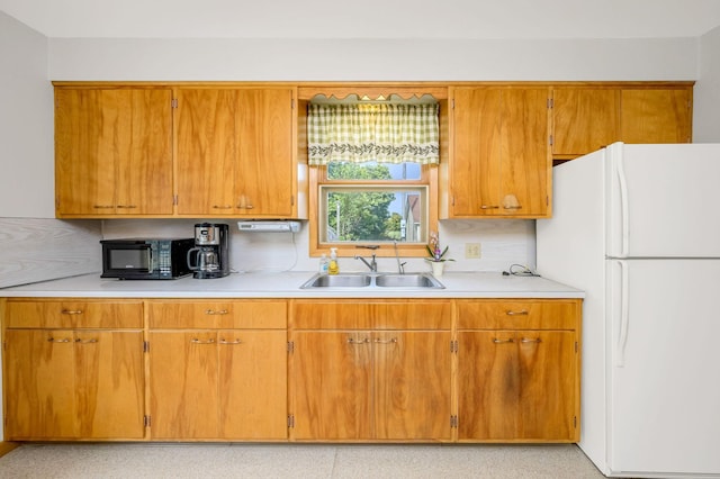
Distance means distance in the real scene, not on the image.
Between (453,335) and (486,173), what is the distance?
41.2 inches

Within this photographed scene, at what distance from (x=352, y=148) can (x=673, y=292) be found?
2.05m

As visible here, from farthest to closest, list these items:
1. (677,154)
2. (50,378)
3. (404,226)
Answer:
(404,226)
(50,378)
(677,154)

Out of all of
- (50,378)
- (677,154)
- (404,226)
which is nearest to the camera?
(677,154)

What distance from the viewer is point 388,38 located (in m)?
2.41

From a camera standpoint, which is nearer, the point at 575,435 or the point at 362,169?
the point at 575,435

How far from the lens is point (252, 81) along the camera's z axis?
2.42 meters

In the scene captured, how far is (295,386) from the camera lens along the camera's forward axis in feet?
6.89

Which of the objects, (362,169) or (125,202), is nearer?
(125,202)

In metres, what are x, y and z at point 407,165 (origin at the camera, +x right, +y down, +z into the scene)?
(0.37, -0.56, 2.92)

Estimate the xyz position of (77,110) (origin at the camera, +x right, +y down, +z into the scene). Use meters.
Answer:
(-1.80, -0.82, 2.44)

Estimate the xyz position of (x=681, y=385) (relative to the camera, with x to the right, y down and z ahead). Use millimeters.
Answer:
(1536, 697, 1830)

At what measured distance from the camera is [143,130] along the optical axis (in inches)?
96.0

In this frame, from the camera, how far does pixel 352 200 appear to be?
9.65 ft

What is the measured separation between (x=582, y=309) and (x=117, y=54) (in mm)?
3166

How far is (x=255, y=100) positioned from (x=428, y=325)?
1741mm

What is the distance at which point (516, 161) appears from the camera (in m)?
2.42

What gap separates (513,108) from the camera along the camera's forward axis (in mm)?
2420

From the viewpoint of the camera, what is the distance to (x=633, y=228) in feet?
5.94

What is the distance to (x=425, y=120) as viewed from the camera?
2.76 m

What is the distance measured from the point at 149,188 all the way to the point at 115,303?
764 millimetres

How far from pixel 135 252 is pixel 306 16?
1768 millimetres

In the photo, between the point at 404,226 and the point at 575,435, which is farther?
the point at 404,226
